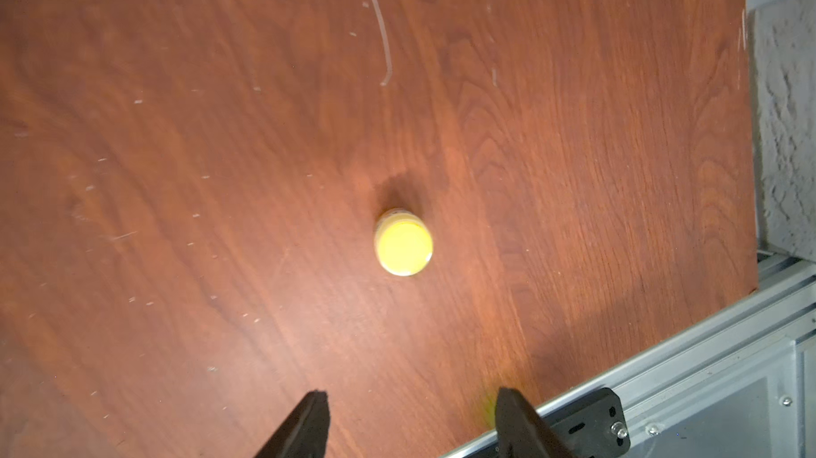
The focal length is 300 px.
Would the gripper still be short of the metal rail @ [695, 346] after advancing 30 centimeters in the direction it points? No
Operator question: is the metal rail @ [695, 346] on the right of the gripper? Yes
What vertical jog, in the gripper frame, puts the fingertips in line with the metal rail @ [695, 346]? Down: 12.1 centimeters
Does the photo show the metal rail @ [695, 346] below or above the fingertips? Above
